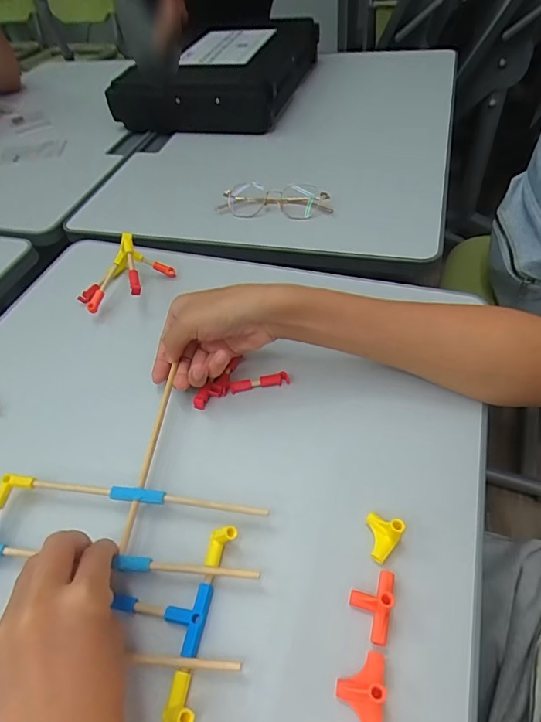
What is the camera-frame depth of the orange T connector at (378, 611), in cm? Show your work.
Edge pixels: (386, 570), (372, 643)
Physical span across the line of sight ~ 4.7 cm
Span in the image = sqrt((386 - 372)**2 + (643 - 570)**2) = 74 px
Focal length ~ 450 px
Distance from the camera = focal length * physical span / span in the image = 450 * 4.7 / 74 = 28.6 cm
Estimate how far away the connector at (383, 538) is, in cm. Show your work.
Edge pixels: (379, 515), (379, 564)
Physical span across the line of sight ~ 3.4 cm
Span in the image = 564 - 515 = 49 px
Distance from the camera = focal length * physical span / span in the image = 450 * 3.4 / 49 = 31.2 cm
